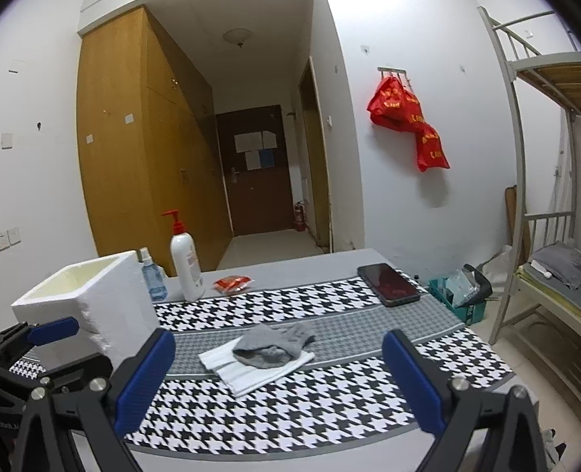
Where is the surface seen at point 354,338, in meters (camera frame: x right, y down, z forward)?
(0.095, 0.148, 0.336)

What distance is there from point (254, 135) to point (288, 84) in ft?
3.366

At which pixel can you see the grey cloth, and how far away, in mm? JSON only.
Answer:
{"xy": [273, 347], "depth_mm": 301}

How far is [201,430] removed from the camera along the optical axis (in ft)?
0.653

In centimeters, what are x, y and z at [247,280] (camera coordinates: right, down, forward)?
(-9.4, 9.7, 53.6)

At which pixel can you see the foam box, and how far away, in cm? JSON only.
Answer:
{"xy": [89, 303], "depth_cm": 20.8}

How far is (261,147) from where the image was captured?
3.776 meters

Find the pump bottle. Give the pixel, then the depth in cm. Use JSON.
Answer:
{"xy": [186, 261], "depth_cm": 48.3}

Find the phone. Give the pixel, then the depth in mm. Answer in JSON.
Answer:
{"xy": [387, 284], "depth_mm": 453}

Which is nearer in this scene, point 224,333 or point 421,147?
point 224,333

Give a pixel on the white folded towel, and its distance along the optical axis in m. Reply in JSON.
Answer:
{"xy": [247, 378], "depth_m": 0.278}

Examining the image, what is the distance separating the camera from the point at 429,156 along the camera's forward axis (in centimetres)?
128.1

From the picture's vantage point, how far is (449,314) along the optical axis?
34.5cm

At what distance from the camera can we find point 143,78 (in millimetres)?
1238

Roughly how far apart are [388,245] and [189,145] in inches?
79.93

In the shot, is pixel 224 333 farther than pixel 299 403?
Yes

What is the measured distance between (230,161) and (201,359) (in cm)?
382.8

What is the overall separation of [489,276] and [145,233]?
2.435 metres

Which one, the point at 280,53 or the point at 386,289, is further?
the point at 280,53

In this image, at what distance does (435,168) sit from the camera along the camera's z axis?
4.527ft

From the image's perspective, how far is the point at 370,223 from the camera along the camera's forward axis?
1441 millimetres

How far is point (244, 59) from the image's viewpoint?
2661 mm
